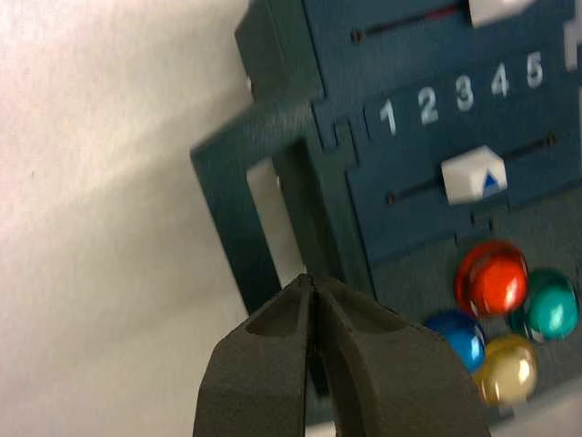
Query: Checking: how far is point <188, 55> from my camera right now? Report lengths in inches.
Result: About 7.8 inches from the camera.
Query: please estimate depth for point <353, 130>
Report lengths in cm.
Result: Estimated at 13.5 centimeters.
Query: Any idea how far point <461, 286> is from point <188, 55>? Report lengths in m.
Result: About 0.167 meters apart.
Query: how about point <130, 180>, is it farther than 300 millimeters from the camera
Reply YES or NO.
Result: NO
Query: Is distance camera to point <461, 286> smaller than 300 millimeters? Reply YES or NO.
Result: YES
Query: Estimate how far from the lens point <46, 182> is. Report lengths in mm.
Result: Its depth is about 194 millimeters.
